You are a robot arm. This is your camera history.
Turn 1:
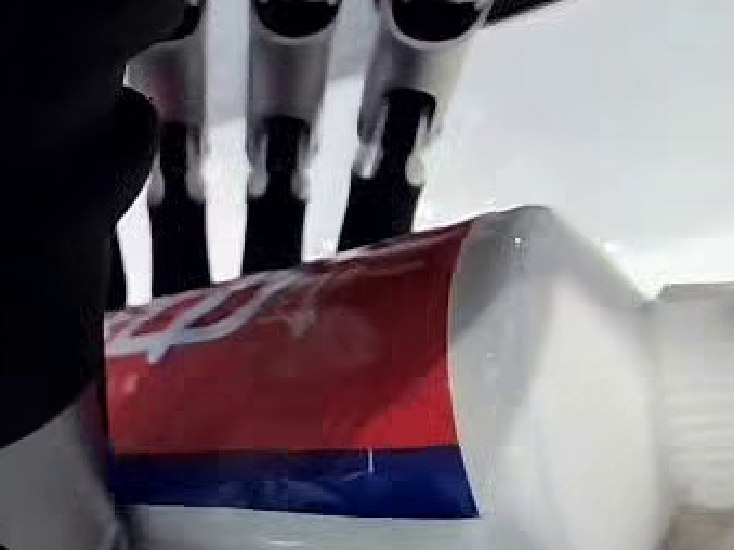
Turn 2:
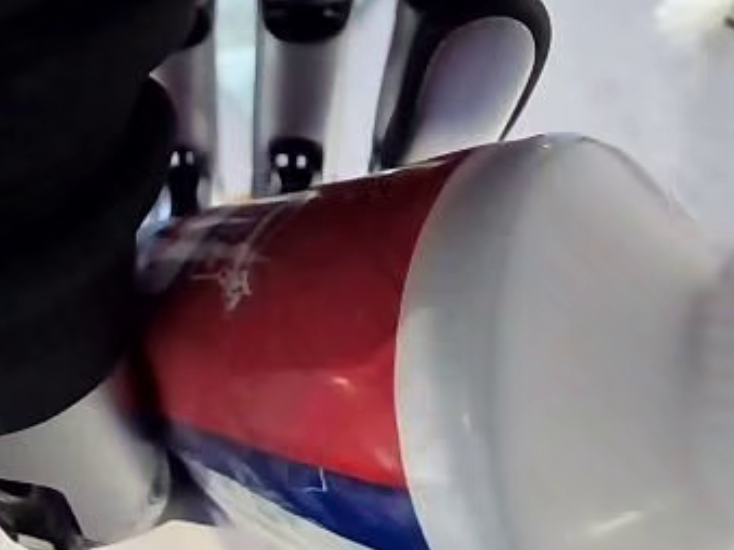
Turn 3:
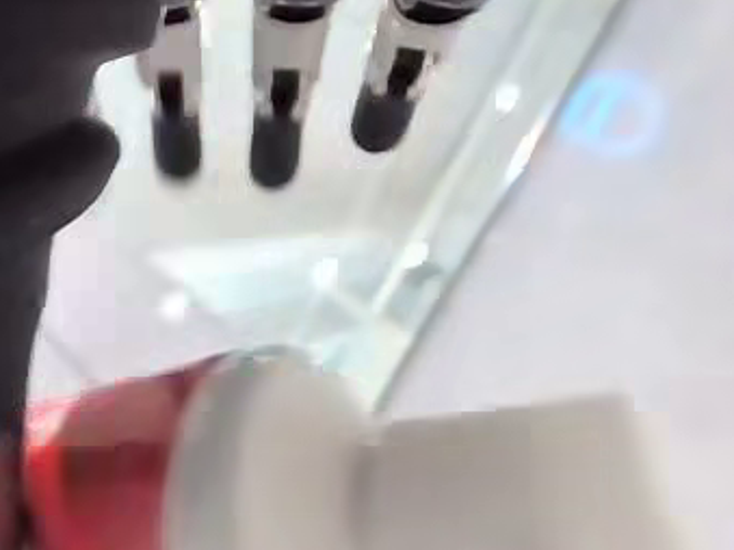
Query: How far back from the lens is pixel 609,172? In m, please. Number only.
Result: 0.467
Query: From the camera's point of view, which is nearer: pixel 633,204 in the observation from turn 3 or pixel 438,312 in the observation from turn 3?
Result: pixel 633,204 in the observation from turn 3
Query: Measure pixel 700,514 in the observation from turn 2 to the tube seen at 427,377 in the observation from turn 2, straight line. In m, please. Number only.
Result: 0.029
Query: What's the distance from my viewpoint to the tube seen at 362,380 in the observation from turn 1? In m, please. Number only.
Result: 0.072
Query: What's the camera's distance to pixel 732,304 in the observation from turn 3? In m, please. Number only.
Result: 0.445
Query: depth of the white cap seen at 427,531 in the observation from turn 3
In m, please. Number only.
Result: 0.107
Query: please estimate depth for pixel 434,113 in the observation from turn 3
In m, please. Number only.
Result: 0.519
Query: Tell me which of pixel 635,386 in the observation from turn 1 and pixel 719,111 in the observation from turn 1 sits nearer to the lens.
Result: pixel 635,386 in the observation from turn 1
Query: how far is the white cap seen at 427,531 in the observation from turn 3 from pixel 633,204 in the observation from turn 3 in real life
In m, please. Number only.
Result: 0.399
